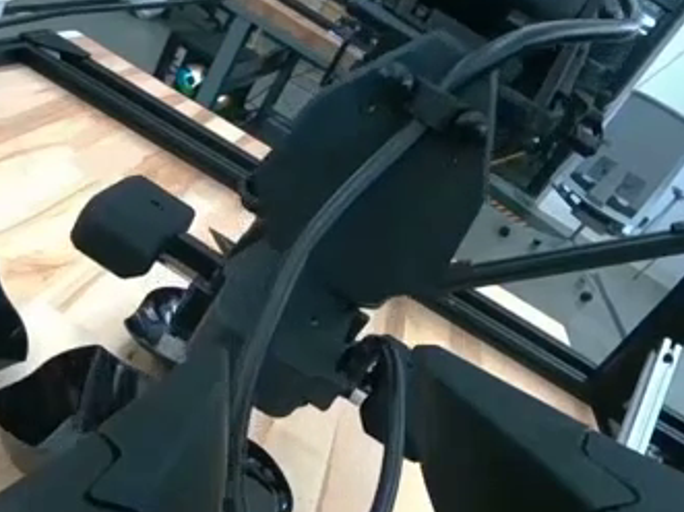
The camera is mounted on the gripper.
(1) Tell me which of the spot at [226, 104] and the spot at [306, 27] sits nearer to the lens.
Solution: The spot at [306, 27]
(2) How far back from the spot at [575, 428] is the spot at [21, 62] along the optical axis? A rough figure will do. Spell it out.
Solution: Six hundred twenty-one millimetres
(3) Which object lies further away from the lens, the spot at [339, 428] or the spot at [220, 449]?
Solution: The spot at [339, 428]
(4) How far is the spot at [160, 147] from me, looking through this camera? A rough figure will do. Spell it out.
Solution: Seven hundred nine millimetres
